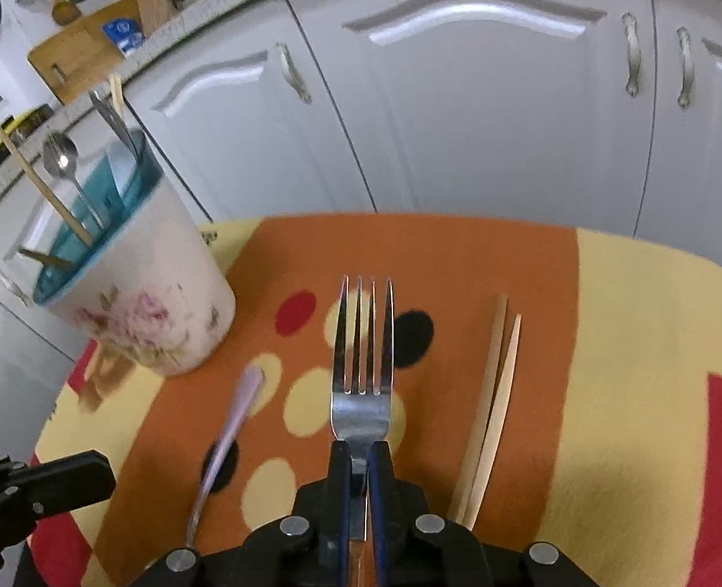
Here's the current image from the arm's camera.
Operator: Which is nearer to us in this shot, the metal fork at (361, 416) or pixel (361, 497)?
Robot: pixel (361, 497)
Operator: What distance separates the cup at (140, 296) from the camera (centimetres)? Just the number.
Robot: 18.0
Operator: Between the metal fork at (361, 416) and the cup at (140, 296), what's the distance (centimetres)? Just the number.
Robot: 14.3
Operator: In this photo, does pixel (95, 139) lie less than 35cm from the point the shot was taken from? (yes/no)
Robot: no
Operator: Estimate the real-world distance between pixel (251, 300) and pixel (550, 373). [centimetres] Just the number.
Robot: 20.5
